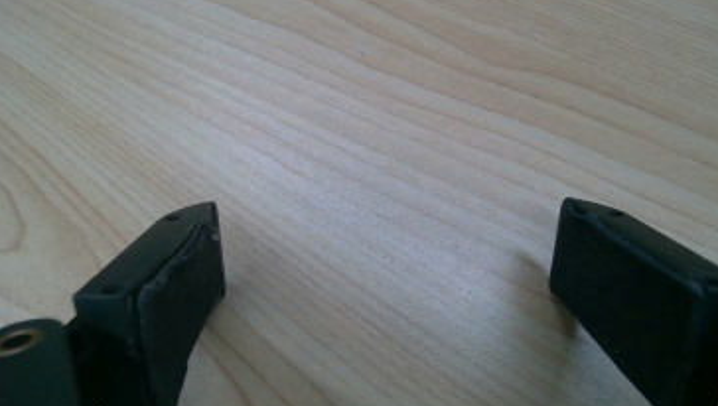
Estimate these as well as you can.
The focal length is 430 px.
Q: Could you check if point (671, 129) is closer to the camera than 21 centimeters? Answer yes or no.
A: yes
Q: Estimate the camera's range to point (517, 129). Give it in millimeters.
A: 127 millimeters
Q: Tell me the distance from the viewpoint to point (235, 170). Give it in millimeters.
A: 119 millimeters
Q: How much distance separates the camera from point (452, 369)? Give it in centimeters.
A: 9.8 centimeters
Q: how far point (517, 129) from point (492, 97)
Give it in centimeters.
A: 1.3 centimeters
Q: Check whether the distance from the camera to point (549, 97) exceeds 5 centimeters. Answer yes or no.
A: yes
